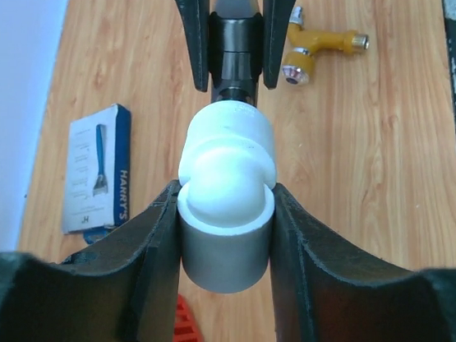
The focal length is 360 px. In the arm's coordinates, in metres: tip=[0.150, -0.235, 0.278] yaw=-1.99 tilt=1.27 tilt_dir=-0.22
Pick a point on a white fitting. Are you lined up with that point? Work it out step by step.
White fitting: pixel (228, 173)
Where the gripper would land if it went straight down: (227, 190)
Gap right in the image ≈ 0.020 m
Gap up in the image ≈ -0.002 m
Image right, in the arm's axes = (cos(yaw), sin(yaw)) = (cos(-1.99), sin(-1.99)) = (-0.407, -0.913)
Image up, in the arm's axes = (-sin(yaw), cos(yaw)) = (0.913, -0.407)
Move = gap right × image right + gap up × image up = 0.020 × (-0.407, -0.913) + (-0.002) × (0.913, -0.407) = (-0.010, -0.017) m
Target = tip + move = (0.150, -0.235) + (-0.010, -0.017) = (0.140, -0.252) m
Distance to move = √((-0.010)² + (-0.017)²) = 0.01972 m
Lined up (within 0.02 m)? 0.01972 < 0.02, so yes
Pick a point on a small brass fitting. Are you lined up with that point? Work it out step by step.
Small brass fitting: pixel (348, 42)
Where the gripper would land if it went straight down: (227, 190)
Gap right in the image ≈ 0.010 m
Gap up in the image ≈ 0.214 m
Image right, in the arm's axes = (cos(yaw), sin(yaw)) = (cos(-1.99), sin(-1.99)) = (-0.407, -0.913)
Image up, in the arm's axes = (-sin(yaw), cos(yaw)) = (0.913, -0.407)
Move = gap right × image right + gap up × image up = 0.010 × (-0.407, -0.913) + 0.214 × (0.913, -0.407) = (0.191, -0.096) m
Target = tip + move = (0.150, -0.235) + (0.191, -0.096) = (0.341, -0.331) m
Distance to move = √(0.191² + (-0.096)²) = 0.214 m
Lined up (within 0.02 m)? 0.214 ≥ 0.02, so no
